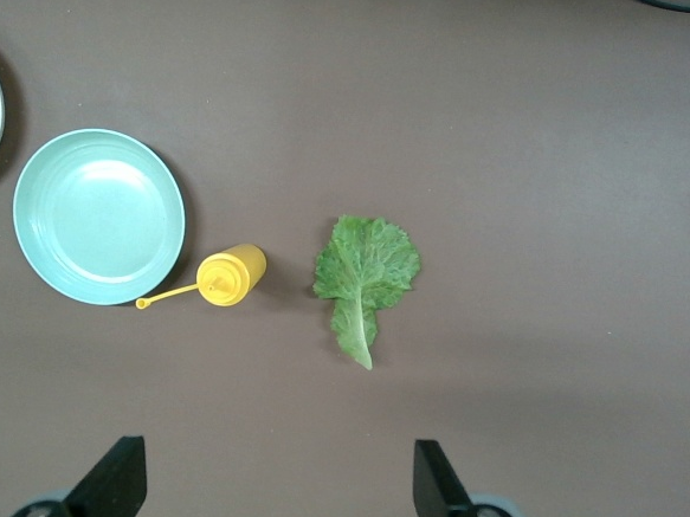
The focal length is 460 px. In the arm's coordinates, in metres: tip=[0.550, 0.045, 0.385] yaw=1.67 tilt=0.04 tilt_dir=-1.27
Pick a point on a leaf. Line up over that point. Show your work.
Leaf: at (367, 264)
Spot straight below the gripper: (314, 294)
Error right in the picture ≈ 0.061 m
Error up in the picture ≈ 0.035 m
Picture right, in the arm's axes = (cos(yaw), sin(yaw)) = (cos(1.67), sin(1.67)) = (-0.099, 0.995)
Picture up, in the arm's axes = (-sin(yaw), cos(yaw)) = (-0.995, -0.099)
Move = error right * picture right + error up * picture up = 0.061 * (-0.099, 0.995) + 0.035 * (-0.995, -0.099) = (-0.041, 0.057) m
Target = tip + move = (0.550, 0.045) + (-0.041, 0.057) = (0.509, 0.102) m
Distance to move = sqrt((-0.041)^2 + 0.057^2) = 0.070 m
Lined up before the move (within 0.02 m)? 0.070 >= 0.02, so no
